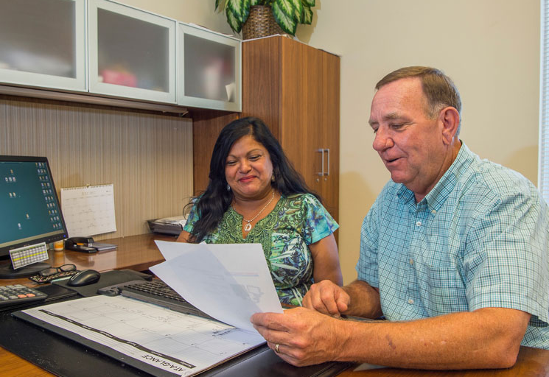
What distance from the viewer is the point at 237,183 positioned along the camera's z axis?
179 centimetres

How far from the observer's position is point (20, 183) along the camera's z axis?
171 cm

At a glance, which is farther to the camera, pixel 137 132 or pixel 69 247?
pixel 137 132

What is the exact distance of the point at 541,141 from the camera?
2.40 metres

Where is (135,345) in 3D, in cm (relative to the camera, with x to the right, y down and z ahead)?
(-26, 30, 83)

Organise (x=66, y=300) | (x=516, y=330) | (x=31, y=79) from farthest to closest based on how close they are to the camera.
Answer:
1. (x=31, y=79)
2. (x=66, y=300)
3. (x=516, y=330)

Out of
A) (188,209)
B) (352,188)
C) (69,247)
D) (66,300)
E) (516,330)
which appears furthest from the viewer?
(352,188)

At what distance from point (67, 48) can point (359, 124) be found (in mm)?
1851

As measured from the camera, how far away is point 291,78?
2.61 meters

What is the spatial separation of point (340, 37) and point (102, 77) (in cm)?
172

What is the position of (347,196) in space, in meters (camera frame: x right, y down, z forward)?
(0.51, 0.05, 3.08)

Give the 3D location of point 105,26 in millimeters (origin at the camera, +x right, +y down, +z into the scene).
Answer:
(-767, -738, 1994)

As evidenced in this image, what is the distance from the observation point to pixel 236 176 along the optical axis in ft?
5.88

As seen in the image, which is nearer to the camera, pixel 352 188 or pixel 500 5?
pixel 500 5

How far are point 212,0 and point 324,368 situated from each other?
2.72 metres

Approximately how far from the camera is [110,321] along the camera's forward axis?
97 cm

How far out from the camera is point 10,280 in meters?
1.53

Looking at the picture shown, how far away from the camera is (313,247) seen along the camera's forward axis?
1.72m

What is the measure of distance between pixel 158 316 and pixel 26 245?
945 mm

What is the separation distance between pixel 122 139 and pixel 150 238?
1.90 feet

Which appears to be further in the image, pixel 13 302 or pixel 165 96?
pixel 165 96

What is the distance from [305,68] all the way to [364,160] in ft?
2.43

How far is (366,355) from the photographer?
77 centimetres
